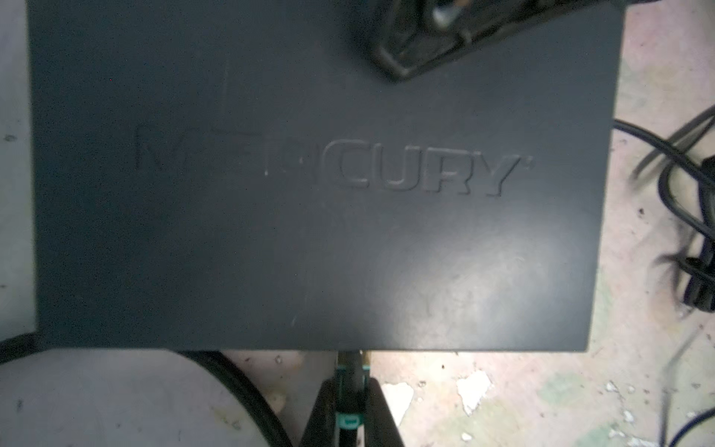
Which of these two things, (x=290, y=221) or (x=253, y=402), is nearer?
(x=290, y=221)

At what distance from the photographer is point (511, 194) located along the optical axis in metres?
0.070

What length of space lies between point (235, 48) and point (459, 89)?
5.8 cm

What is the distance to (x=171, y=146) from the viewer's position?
0.066 metres

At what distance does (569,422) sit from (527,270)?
8.6 centimetres

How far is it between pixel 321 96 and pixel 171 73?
3.9 cm

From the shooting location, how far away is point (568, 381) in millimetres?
107

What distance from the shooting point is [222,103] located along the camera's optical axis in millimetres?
66

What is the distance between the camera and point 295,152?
6.7 cm

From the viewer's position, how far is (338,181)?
68 mm

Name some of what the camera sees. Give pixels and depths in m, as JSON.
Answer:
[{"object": "switch", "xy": [310, 193], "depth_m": 0.068}]

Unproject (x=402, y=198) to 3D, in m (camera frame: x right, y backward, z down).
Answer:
(0.015, -0.068, -0.011)

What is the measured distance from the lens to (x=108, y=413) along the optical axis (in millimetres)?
89

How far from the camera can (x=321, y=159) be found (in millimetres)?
67

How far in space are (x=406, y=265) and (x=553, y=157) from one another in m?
0.050

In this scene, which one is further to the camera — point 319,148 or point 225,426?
point 225,426

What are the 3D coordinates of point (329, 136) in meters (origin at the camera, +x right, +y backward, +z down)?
(-0.005, -0.065, -0.026)

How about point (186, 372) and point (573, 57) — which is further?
point (186, 372)
